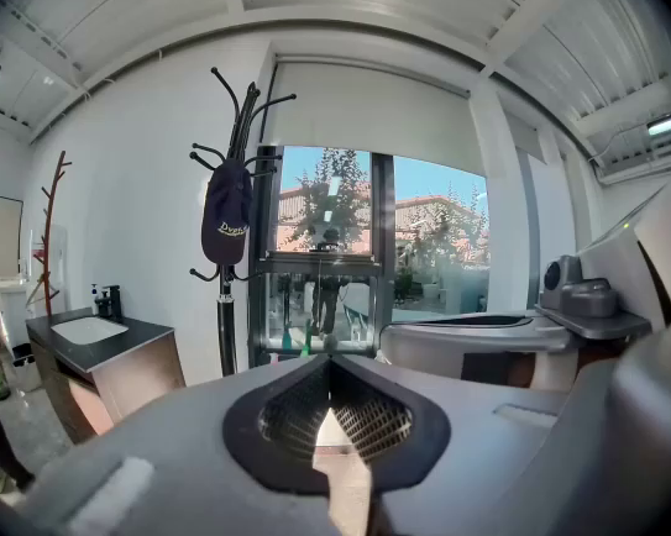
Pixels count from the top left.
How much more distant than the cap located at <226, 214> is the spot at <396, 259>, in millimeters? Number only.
624
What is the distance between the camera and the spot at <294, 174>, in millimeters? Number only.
1004
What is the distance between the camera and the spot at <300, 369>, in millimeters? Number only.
87
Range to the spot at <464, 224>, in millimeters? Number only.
1101
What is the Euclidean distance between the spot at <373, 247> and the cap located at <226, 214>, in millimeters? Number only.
808
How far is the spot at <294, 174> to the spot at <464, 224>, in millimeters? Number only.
1127
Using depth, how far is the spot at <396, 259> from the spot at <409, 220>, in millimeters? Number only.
262
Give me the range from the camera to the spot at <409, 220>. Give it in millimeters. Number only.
1058
